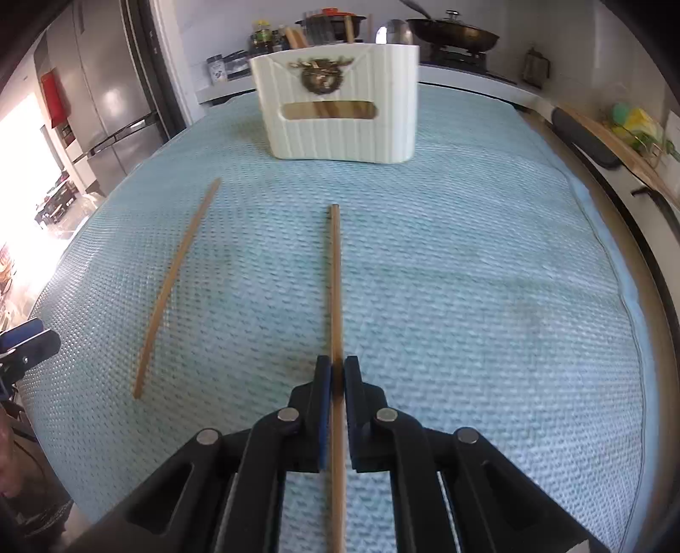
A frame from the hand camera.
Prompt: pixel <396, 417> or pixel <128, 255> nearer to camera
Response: pixel <396, 417>

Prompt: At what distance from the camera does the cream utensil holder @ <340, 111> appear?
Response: about 7.8 in

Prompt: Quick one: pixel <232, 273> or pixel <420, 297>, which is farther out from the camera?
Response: pixel <232, 273>

